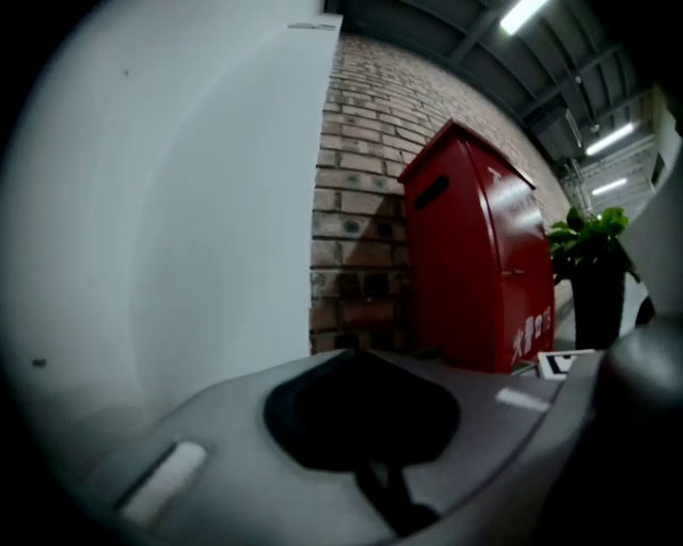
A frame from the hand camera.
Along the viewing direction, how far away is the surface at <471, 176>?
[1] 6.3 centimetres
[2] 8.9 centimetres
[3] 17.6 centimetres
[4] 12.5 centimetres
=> [3] 17.6 centimetres
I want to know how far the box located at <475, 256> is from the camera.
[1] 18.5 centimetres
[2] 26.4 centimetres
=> [1] 18.5 centimetres
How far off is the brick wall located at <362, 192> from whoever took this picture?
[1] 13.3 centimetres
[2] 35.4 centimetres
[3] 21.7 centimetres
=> [2] 35.4 centimetres
